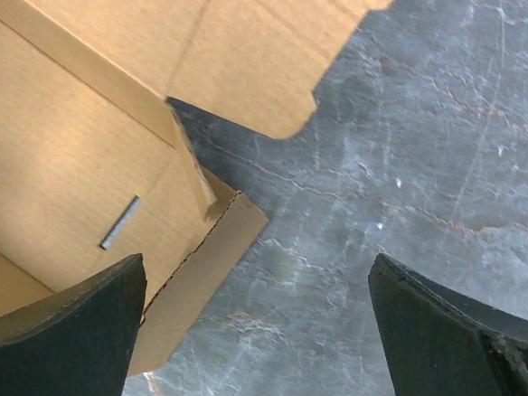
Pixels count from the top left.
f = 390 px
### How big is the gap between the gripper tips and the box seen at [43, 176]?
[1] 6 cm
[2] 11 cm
[2] 11 cm

